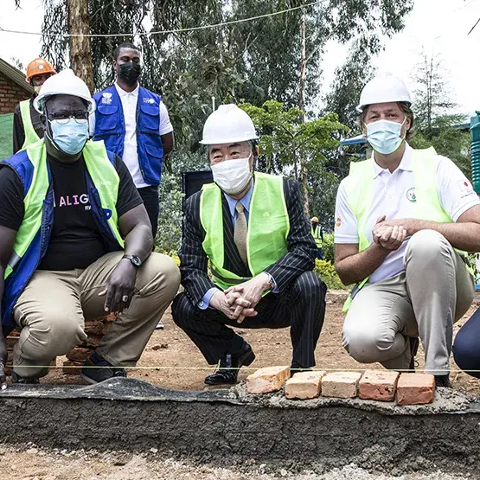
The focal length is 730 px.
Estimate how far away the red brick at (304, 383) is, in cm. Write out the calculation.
Opposite edges: (283, 387), (320, 387)
True size ≈ 13.2 cm
Size in pixels = 320 - 283 = 37 px
Depth = focal length * true size / size in pixels = 730 * 13.2 / 37 = 260.4 cm
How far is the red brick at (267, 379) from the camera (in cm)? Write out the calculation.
Opposite edges: (245, 383), (289, 377)
True size ≈ 16.4 cm
Size in pixels = sqrt((289 - 245)^2 + (383 - 377)^2) = 44 px
Depth = focal length * true size / size in pixels = 730 * 16.4 / 44 = 272.1 cm
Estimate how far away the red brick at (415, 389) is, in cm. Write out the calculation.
Opposite edges: (396, 388), (435, 388)
True size ≈ 13.3 cm
Size in pixels = 435 - 396 = 39 px
Depth = focal length * true size / size in pixels = 730 * 13.3 / 39 = 248.9 cm
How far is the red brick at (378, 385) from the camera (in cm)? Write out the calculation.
Opposite edges: (357, 385), (396, 385)
True size ≈ 13.4 cm
Size in pixels = 396 - 357 = 39 px
Depth = focal length * true size / size in pixels = 730 * 13.4 / 39 = 250.8 cm
